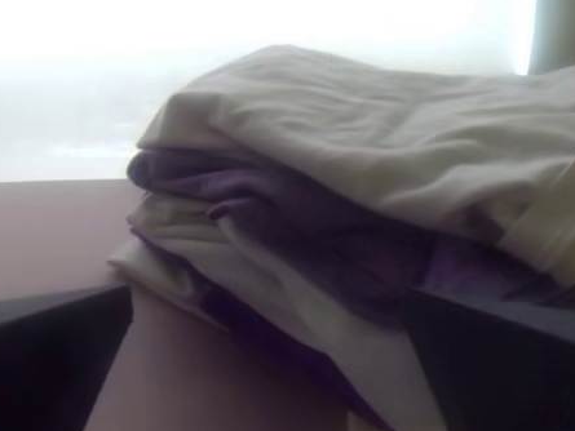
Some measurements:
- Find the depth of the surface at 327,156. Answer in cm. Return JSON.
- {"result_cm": 19.9}
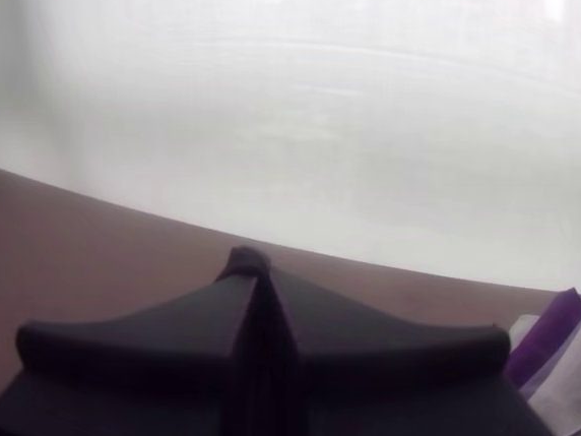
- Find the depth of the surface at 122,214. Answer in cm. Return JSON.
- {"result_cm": 44.5}
